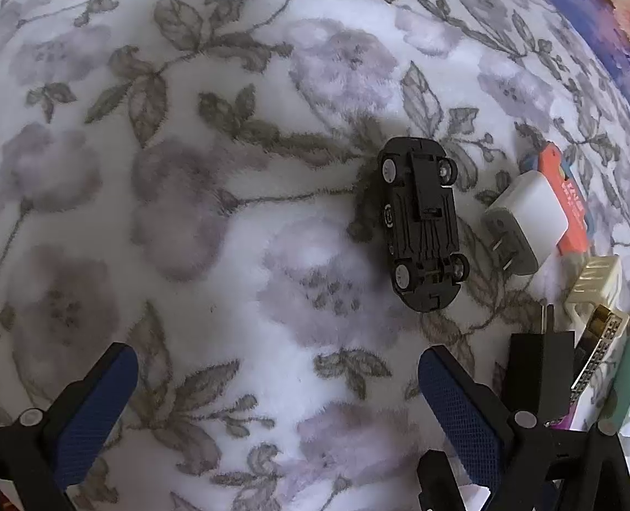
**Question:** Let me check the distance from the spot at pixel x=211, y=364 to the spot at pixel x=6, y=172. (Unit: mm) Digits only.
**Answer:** 145

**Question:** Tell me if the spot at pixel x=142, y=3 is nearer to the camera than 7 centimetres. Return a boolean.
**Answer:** False

